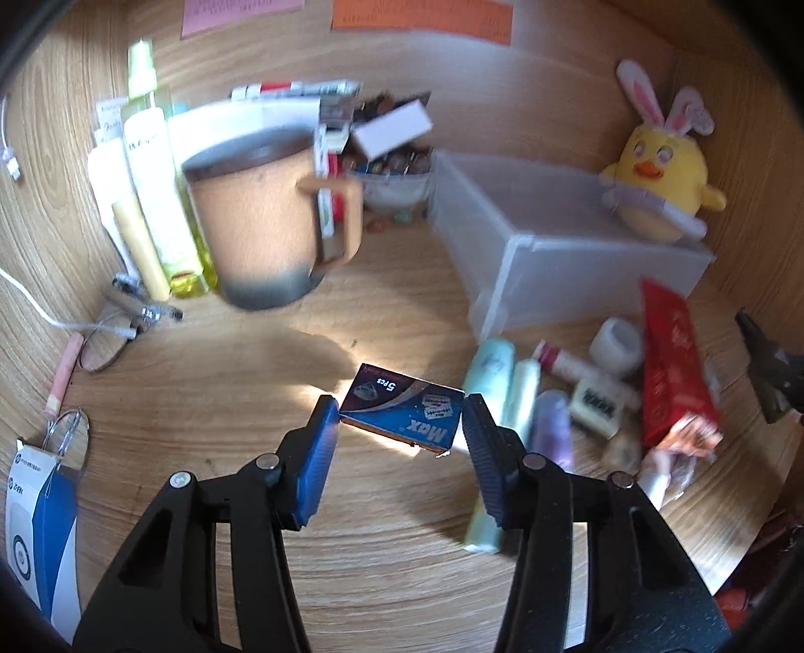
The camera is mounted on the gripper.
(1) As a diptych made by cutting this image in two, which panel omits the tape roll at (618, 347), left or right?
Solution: left
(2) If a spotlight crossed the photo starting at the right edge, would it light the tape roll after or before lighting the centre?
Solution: before
